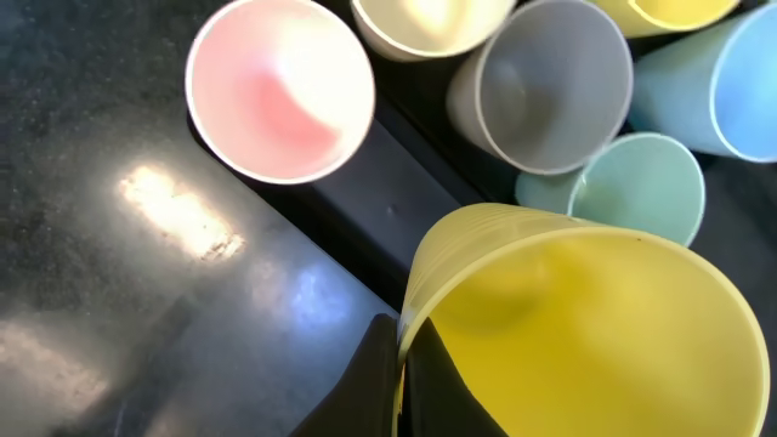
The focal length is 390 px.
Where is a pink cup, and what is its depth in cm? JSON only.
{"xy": [273, 49], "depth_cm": 17.6}
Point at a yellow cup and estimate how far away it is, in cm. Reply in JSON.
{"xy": [597, 327], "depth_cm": 13.6}
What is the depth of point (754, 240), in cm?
31.6
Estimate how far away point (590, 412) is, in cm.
12.5
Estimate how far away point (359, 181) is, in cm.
26.0
